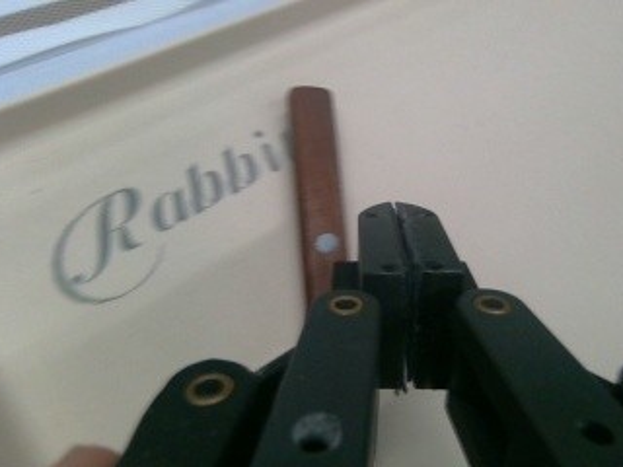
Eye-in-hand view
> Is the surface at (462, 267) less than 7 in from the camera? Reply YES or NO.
YES.
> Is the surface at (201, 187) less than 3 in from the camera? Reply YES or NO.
NO.
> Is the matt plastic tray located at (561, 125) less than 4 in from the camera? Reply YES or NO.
NO.
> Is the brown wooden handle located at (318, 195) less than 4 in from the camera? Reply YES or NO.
NO.
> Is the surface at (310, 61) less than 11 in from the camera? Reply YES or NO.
YES.
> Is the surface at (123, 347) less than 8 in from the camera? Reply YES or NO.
YES.
